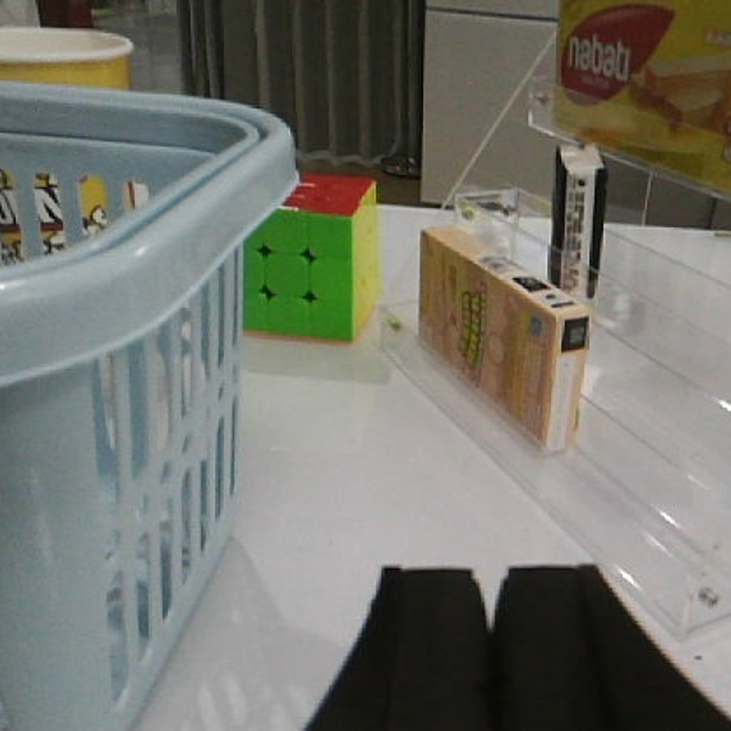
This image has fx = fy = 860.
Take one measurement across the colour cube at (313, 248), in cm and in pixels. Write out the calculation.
Actual span ≈ 11.9 cm
Edge pixels: (311, 335), (315, 173)
Span in the image = √((315 − 311)² + (335 − 173)²) = 162 px
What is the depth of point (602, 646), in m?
0.093
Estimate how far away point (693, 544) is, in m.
0.424
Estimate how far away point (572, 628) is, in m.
0.100
